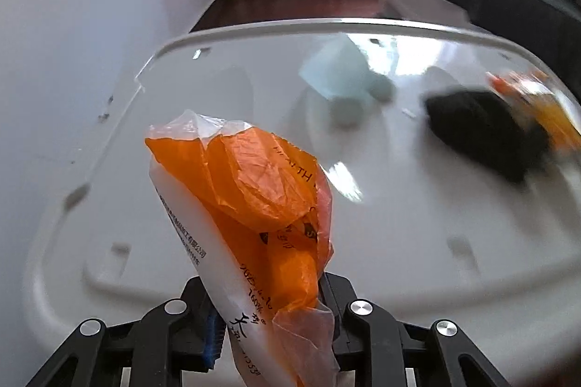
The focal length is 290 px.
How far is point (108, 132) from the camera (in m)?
0.263
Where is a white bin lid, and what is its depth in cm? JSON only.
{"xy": [416, 200], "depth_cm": 17.7}
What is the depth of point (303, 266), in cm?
7.7
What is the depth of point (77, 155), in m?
0.247
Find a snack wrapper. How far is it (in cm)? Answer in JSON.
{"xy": [245, 200], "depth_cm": 7.6}
